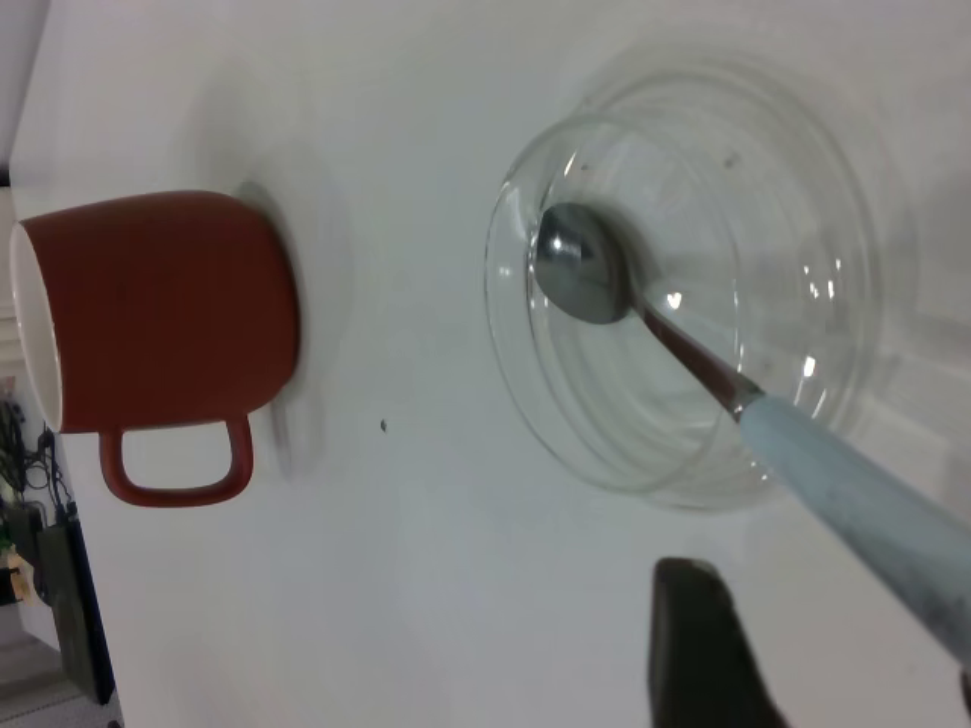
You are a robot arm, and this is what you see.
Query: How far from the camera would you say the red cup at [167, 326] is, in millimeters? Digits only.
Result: 329
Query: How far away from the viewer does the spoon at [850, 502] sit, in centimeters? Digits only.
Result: 12.1
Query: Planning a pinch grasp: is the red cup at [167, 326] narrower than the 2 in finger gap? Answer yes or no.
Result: No
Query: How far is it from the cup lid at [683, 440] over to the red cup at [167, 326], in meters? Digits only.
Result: 0.202
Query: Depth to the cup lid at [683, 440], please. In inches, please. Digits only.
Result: 7.9
